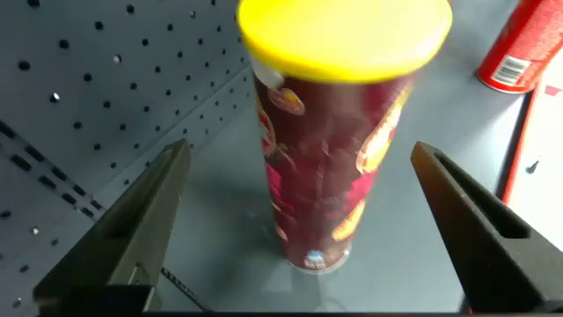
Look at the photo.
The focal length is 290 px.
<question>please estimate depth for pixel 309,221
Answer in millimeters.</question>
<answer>roughly 170 millimeters</answer>
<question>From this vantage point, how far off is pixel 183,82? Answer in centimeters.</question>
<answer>roughly 27.3 centimeters</answer>
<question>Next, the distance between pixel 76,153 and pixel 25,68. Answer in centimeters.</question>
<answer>roughly 6.7 centimeters</answer>
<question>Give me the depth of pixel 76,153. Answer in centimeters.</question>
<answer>roughly 22.1 centimeters</answer>
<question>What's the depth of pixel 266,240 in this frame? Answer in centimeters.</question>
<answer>roughly 26.7 centimeters</answer>
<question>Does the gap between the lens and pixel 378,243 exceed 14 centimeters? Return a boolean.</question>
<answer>true</answer>
